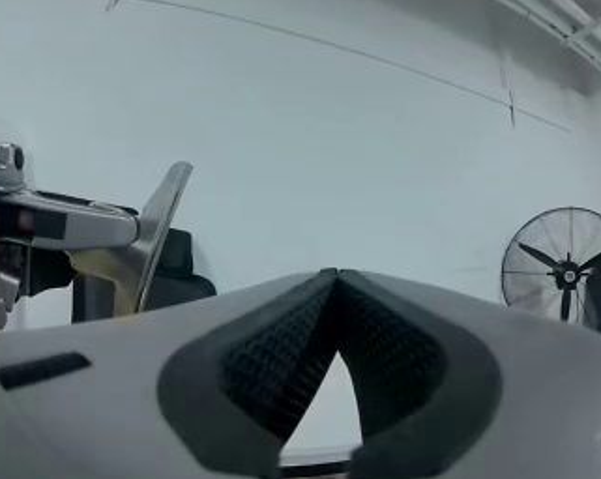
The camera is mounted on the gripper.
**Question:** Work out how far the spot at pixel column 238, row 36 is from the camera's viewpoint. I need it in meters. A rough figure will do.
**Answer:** 1.09 m

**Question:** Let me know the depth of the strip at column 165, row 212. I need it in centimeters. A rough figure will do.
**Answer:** 24 cm

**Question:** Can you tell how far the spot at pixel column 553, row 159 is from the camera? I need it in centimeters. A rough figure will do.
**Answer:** 162 cm

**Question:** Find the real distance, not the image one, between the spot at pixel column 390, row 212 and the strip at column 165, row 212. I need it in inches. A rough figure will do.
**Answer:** 48 in

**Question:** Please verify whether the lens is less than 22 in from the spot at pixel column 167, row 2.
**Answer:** no

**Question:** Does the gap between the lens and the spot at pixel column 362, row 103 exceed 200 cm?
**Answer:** no

